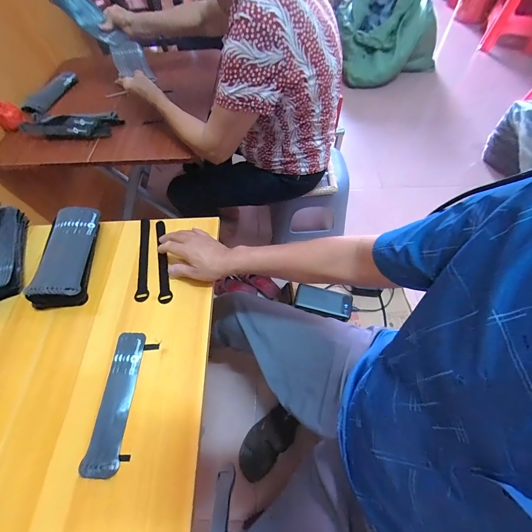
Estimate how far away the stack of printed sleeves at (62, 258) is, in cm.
54.1
